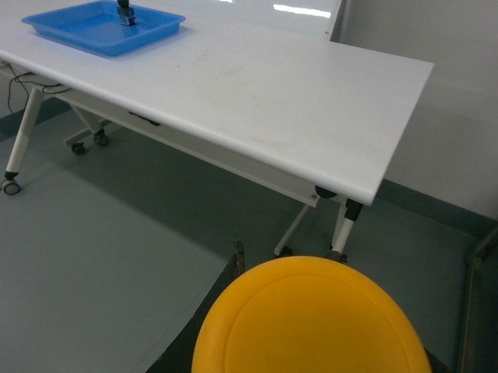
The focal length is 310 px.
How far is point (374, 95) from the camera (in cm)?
57.4
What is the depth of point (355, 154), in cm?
44.4
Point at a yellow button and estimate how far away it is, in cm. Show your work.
Location: (311, 319)
Edges: (207, 314), (404, 314)
Span in pixels = 404 - 207 = 197 px
True span ~ 4.5 cm
Depth = focal length * true span / span in pixels = 310 * 4.5 / 197 = 7.1 cm
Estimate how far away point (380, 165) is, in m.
0.427
